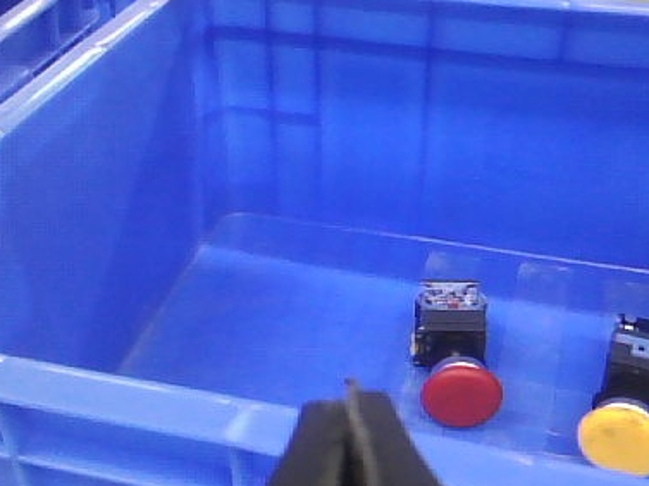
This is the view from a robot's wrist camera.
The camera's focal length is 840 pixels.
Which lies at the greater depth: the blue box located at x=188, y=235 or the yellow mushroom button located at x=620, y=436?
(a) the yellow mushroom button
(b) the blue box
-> b
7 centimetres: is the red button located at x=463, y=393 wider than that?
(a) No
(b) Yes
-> a
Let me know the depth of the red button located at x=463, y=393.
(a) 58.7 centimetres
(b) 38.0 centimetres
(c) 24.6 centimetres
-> b
